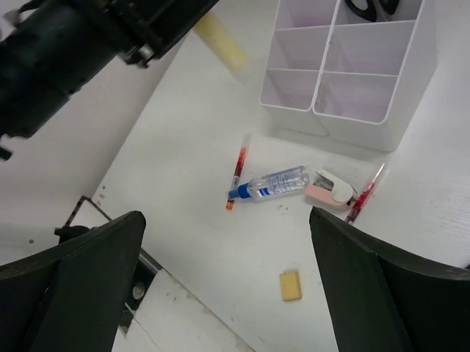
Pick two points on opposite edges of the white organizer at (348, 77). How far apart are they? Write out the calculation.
True span ≈ 21.4 cm
Edge pixels: (271, 47), (430, 79)
Span in pixels = √((430 − 271)² + (79 − 47)²) = 162 px
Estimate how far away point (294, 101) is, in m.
0.466
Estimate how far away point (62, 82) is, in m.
0.218
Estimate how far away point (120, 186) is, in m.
0.707
